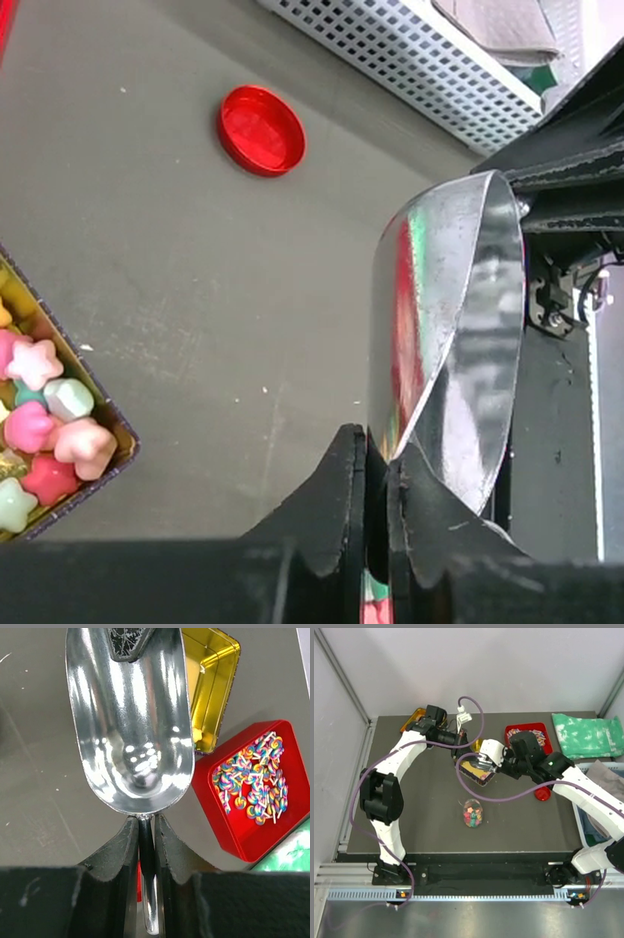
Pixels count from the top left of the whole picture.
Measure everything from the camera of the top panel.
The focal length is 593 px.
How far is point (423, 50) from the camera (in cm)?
45.0
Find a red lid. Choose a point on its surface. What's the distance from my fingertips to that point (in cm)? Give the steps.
Where the fingertips would meet: pixel (377, 439), depth ~ 14.9 cm
Red lid: pixel (260, 129), depth ~ 42.3 cm
Ahead = object depth - fingertip depth = 42.3 - 14.9 = 27.4 cm
Right of the fingertips ~ -8.2 cm
Down from the fingertips ~ -18.8 cm
Total distance = sqrt(ahead**2 + right**2 + down**2) = sqrt(27.4**2 + (-8.2)**2 + (-18.8)**2) = 34.2 cm
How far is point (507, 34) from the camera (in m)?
0.500
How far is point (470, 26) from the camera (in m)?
0.478
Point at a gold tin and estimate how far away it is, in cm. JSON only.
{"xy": [109, 455], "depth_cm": 27.6}
